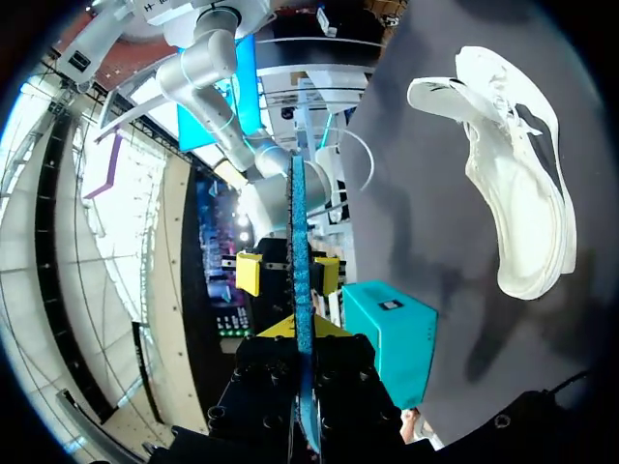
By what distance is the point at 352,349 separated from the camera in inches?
2.94

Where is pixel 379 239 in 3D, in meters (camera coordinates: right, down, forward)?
(0.242, 0.008, 0.659)

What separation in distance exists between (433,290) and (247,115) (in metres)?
1.434

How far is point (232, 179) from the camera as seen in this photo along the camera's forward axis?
5543 mm

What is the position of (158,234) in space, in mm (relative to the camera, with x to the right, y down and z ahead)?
(-4081, -67, 4515)

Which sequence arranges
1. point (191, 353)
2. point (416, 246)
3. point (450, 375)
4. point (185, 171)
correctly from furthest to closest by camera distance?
point (185, 171)
point (191, 353)
point (416, 246)
point (450, 375)

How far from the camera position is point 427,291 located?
0.397 meters

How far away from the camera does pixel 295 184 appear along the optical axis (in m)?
0.099

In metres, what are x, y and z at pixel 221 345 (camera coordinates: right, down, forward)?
(-2.897, 3.640, 5.722)

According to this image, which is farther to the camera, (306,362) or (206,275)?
(206,275)

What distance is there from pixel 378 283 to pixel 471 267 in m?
0.408

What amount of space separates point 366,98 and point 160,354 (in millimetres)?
6423

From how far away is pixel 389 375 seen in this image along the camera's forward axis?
34.3 centimetres

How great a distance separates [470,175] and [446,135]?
0.661 feet

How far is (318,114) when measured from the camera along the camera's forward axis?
12.307ft

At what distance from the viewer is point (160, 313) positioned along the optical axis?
13.699 ft

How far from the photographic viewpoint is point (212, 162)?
4848 millimetres

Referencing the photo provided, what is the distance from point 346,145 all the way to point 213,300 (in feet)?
20.862

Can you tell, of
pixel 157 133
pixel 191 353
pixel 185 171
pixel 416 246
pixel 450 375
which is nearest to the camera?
pixel 450 375

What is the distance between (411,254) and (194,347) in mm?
6446

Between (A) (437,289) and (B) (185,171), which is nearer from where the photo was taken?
(A) (437,289)

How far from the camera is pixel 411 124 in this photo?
1.166 ft

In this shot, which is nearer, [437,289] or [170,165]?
[437,289]
